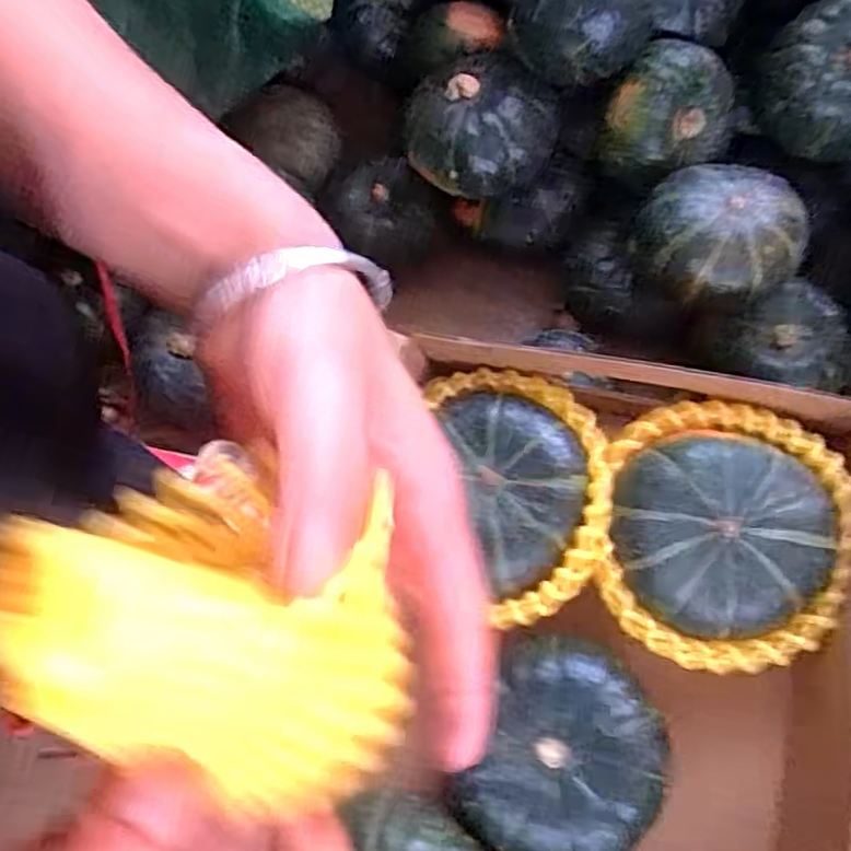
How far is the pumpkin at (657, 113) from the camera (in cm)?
41.2
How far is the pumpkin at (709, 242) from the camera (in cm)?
39.2
